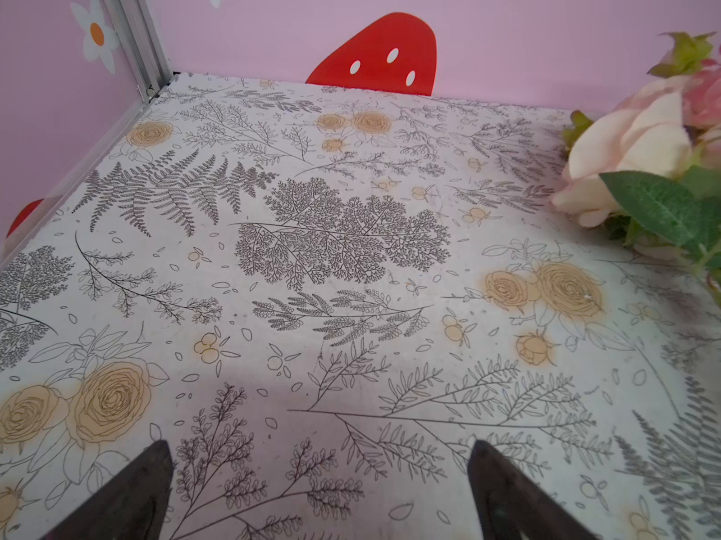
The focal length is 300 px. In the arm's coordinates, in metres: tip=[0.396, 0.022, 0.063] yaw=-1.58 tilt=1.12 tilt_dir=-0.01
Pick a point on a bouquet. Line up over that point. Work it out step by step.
Bouquet: at (666, 167)
Going straight down, the gripper lands at: (325, 473)
Error right in the picture ≈ 0.189 m
Error up in the picture ≈ 0.128 m
Picture right, in the arm's axes = (cos(yaw), sin(yaw)) = (cos(-1.58), sin(-1.58)) = (-0.009, -1.000)
Picture up, in the arm's axes = (-sin(yaw), cos(yaw)) = (1.000, -0.009)
Move = error right * picture right + error up * picture up = 0.189 * (-0.009, -1.000) + 0.128 * (1.000, -0.009) = (0.126, -0.190) m
New position = tip + move = (0.396, 0.022) + (0.126, -0.190) = (0.522, -0.168) m
Distance to move = sqrt(0.126^2 + (-0.190)^2) = 0.228 m
Lined up to begin with (within 0.02 m)? 0.228 >= 0.02, so no
